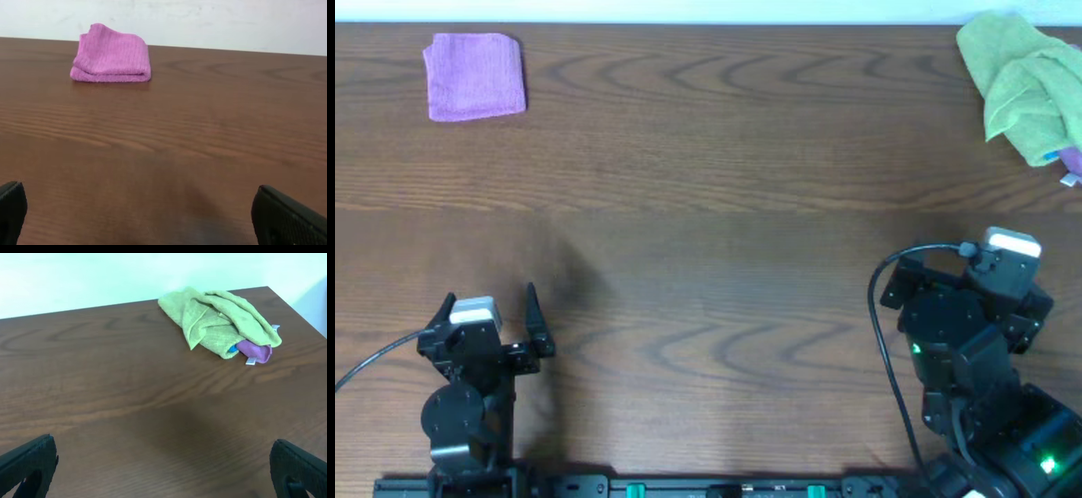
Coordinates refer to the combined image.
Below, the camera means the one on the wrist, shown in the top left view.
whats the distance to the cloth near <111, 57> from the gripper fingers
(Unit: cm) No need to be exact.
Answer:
42
